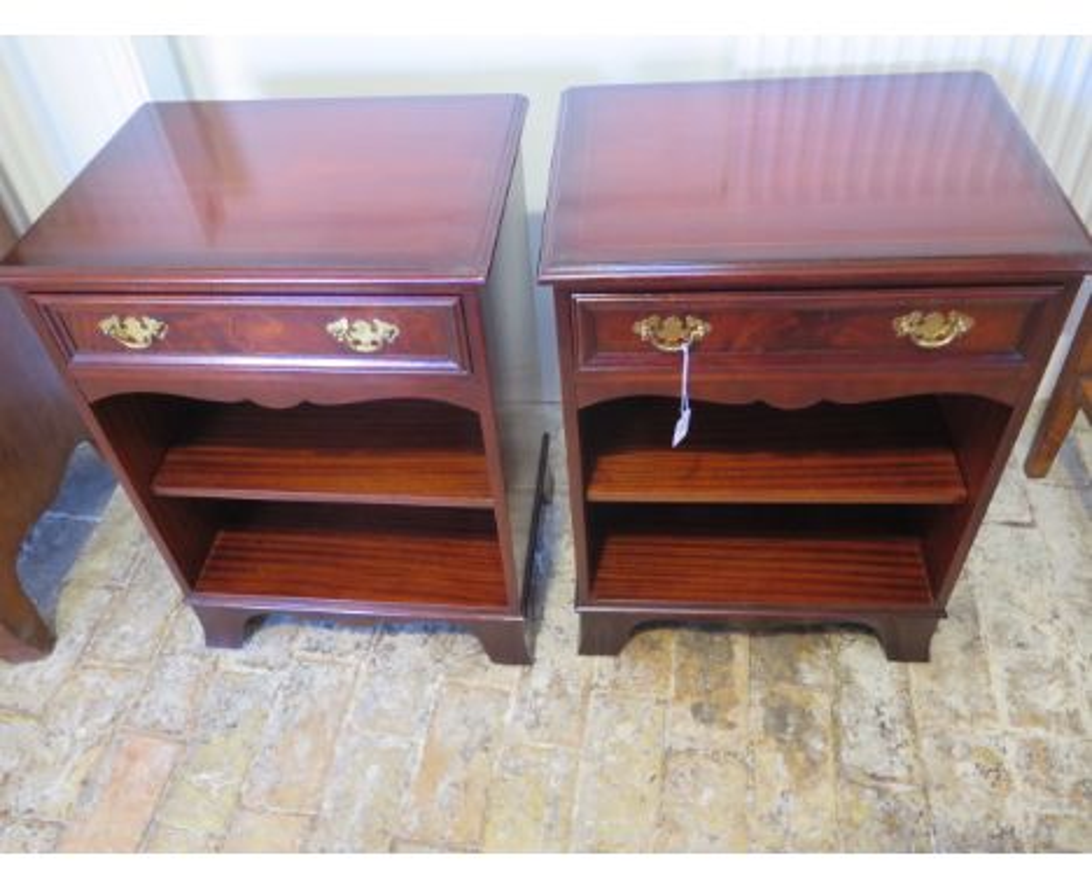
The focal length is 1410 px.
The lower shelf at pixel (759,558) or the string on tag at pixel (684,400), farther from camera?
lower shelf
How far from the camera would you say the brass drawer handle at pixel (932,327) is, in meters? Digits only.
1.222
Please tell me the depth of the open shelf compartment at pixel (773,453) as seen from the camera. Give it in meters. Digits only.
1.443
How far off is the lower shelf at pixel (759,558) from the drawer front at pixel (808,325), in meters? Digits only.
0.404
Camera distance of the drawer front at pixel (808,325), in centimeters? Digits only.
122.7
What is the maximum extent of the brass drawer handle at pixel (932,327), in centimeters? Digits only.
6.9
